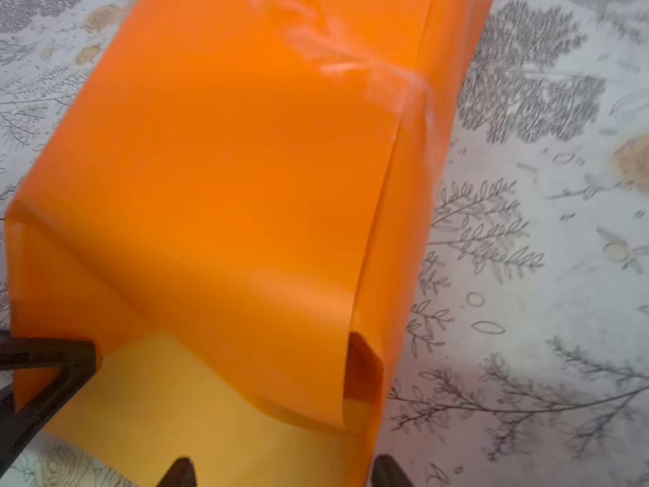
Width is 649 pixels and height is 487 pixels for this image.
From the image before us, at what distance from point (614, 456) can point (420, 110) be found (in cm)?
12.3

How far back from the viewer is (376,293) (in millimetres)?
101

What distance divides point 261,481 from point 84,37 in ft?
1.082

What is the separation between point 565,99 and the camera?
0.650 feet

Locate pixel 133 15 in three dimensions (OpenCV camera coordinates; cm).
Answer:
(-7.7, -8.5, 15.0)

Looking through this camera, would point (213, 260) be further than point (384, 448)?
No

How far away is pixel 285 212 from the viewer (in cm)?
10.9

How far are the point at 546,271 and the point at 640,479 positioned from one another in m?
0.070

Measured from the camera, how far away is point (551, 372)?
0.149 metres

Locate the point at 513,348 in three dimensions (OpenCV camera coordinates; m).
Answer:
(0.070, 0.038, 0.154)

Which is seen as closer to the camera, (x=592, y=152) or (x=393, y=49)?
(x=393, y=49)

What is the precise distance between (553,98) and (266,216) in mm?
164

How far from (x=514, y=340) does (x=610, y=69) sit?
0.135m

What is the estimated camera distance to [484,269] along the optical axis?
0.554 feet

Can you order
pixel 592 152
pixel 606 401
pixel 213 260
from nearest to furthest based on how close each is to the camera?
1. pixel 213 260
2. pixel 606 401
3. pixel 592 152

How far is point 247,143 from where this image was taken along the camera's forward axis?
0.119m

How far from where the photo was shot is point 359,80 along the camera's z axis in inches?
4.78

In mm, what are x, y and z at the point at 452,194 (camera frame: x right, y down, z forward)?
(57, -21, 186)

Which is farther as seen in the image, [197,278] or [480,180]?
[480,180]

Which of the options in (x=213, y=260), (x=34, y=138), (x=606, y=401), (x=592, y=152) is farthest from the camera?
(x=34, y=138)

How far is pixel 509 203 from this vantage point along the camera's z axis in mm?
180

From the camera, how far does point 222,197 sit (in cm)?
11.3
